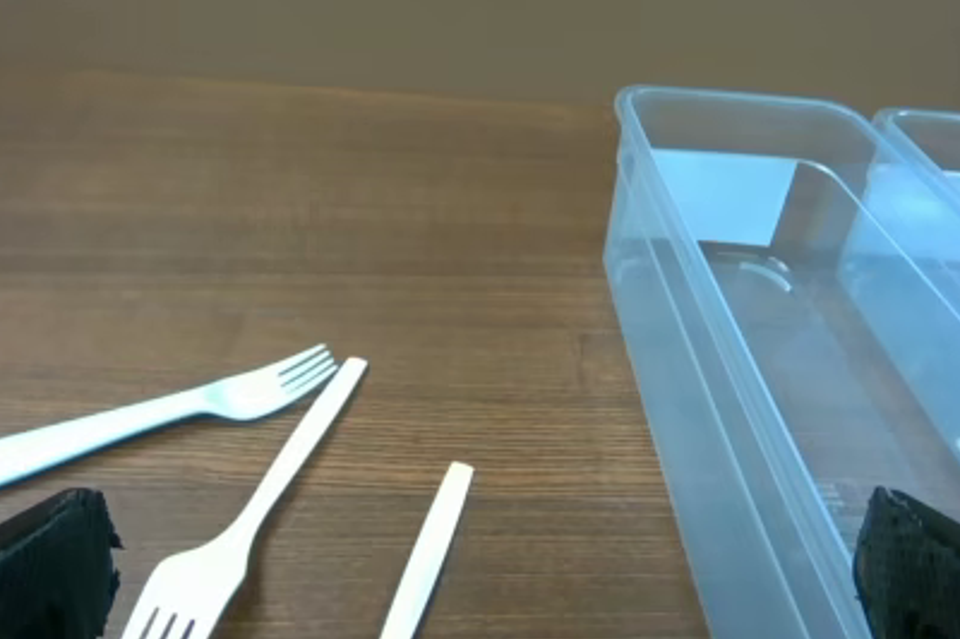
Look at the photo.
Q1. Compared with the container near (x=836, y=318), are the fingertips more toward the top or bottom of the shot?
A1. Bottom

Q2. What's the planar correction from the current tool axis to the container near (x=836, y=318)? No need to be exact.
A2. Right by 19 cm; down by 14 cm

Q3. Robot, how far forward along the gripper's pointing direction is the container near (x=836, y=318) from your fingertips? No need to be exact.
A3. 29 cm

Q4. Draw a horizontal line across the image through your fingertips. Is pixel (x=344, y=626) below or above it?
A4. Below

